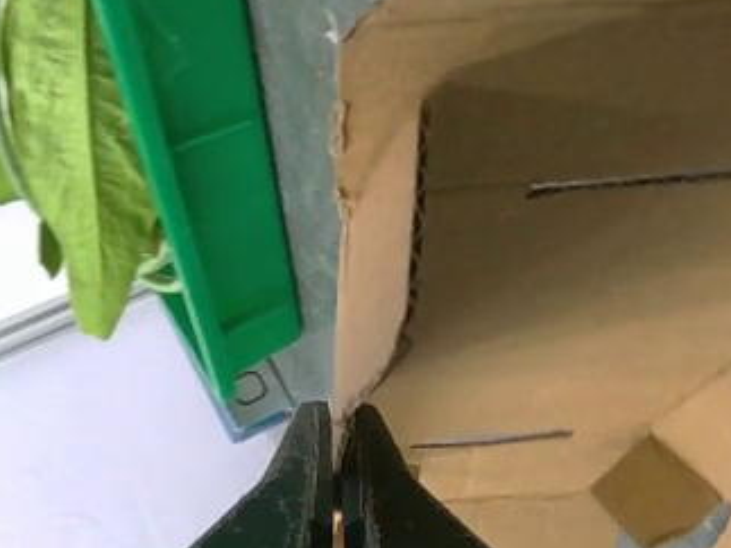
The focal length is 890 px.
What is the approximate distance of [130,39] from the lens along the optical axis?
1.106 feet

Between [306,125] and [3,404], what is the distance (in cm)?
68.4

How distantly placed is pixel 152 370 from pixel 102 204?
23.12 inches

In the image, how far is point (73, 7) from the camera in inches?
13.78

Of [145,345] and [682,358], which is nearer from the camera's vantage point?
[682,358]

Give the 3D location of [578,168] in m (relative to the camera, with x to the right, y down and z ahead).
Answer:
(0.028, -0.014, 0.118)

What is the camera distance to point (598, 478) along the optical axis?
224 mm

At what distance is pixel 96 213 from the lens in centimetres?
39.2

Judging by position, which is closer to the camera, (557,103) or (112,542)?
(557,103)

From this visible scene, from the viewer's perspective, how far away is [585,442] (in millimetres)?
214

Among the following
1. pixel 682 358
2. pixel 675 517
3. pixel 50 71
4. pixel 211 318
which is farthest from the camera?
pixel 211 318

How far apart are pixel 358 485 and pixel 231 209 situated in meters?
0.331

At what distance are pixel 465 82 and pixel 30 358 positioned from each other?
938 mm

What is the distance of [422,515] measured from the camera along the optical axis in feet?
0.315

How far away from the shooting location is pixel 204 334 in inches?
18.10

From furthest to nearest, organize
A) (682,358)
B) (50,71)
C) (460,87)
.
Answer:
(50,71) > (682,358) > (460,87)

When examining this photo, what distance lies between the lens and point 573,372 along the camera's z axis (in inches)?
7.32

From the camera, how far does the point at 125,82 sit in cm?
34.6

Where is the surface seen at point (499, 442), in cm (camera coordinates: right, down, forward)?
(3.2, 4.0, 20.9)

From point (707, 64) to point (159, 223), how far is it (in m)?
0.343

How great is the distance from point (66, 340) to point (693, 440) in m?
0.860

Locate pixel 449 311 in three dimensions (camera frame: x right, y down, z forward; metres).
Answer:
(0.014, 0.006, 0.149)

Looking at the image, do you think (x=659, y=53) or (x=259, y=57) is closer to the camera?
(x=659, y=53)
